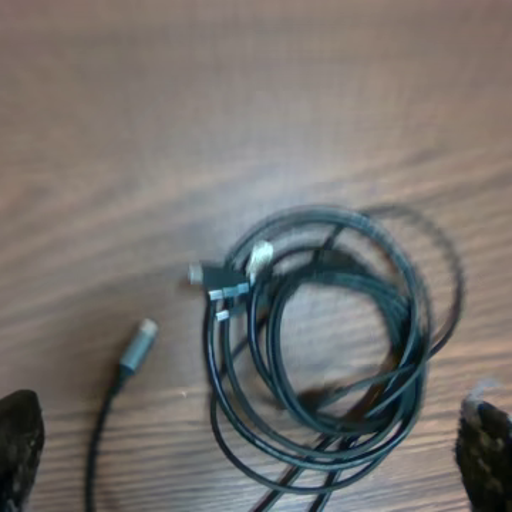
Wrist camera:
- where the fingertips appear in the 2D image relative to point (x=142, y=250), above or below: below
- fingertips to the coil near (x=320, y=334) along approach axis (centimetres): 14.9
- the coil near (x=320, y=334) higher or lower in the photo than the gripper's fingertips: higher
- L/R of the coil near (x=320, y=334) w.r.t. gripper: right
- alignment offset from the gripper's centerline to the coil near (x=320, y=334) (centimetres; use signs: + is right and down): [3.7, 8.5]
